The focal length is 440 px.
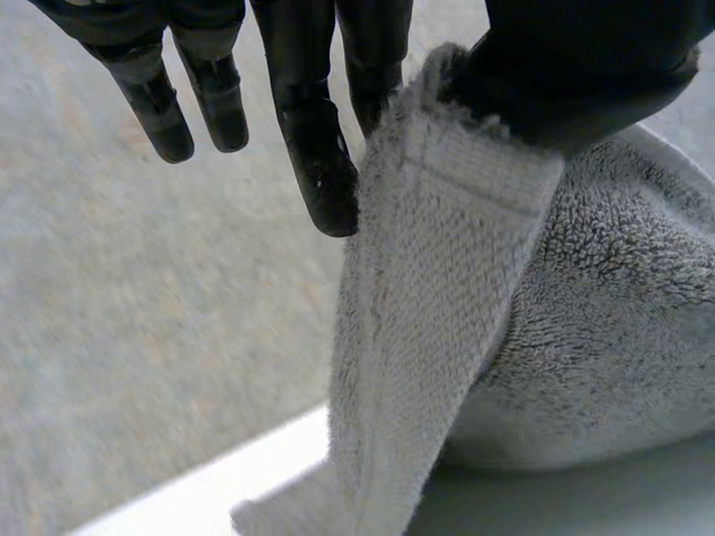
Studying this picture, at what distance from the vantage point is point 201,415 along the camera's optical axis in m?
0.535

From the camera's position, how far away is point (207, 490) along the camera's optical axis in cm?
46.0

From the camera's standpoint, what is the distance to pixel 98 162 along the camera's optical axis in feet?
1.693

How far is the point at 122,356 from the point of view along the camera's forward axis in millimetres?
508

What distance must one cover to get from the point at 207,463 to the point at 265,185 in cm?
35.9

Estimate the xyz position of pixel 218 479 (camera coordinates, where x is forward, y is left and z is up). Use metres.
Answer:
(0.478, 0.154, -0.228)

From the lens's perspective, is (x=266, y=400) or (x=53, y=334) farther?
(x=266, y=400)

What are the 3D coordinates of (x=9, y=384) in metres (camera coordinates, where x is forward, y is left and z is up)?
(0.466, 0.374, -0.121)

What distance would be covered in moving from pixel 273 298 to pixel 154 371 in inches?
6.53

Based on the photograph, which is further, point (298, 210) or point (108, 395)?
point (298, 210)

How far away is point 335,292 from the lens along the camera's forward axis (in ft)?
2.016

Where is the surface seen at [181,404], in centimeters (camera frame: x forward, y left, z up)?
(52.8, 21.4, -16.1)

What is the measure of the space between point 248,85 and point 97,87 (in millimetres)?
181

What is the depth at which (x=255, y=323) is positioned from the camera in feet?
1.869

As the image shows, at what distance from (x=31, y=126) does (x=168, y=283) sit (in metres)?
0.230

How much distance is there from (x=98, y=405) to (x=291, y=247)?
294mm

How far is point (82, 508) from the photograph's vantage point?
480 millimetres

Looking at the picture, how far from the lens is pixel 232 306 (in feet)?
1.840

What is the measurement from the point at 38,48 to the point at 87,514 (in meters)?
0.532

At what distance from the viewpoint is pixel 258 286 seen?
0.575m

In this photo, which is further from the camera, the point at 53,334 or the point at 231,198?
the point at 231,198
